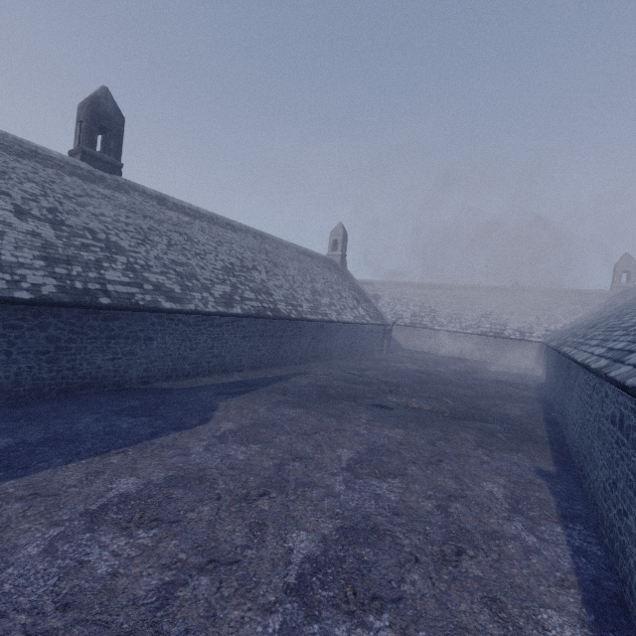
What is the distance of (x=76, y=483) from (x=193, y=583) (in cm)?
320

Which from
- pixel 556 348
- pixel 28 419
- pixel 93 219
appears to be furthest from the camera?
pixel 556 348

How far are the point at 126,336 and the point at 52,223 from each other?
15.6 ft

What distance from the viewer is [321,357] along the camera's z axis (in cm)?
2189

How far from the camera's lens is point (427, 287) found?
44312 millimetres

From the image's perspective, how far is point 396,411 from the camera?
11961 mm

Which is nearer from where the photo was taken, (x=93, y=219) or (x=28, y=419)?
(x=28, y=419)

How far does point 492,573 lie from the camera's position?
14.9 ft

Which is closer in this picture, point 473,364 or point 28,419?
point 28,419

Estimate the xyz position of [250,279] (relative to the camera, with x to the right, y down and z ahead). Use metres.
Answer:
(-3.84, -2.19, 18.20)

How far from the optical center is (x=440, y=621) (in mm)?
3725

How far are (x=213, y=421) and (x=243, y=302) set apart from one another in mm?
7960

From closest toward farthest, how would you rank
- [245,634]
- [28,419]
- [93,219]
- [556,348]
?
1. [245,634]
2. [28,419]
3. [93,219]
4. [556,348]

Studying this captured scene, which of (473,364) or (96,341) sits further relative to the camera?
(473,364)

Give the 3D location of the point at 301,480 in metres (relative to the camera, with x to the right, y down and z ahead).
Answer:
(-0.33, 3.29, 6.45)

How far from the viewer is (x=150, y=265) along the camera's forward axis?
517 inches

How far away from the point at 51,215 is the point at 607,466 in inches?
675

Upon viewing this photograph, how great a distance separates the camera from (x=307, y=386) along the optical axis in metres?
14.4

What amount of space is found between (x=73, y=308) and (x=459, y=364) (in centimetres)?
2877

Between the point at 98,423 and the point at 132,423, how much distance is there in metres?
0.76

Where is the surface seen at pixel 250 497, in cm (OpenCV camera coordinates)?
(-120, 321, 570)

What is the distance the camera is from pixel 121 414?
877 cm

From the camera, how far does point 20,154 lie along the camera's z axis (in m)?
12.7
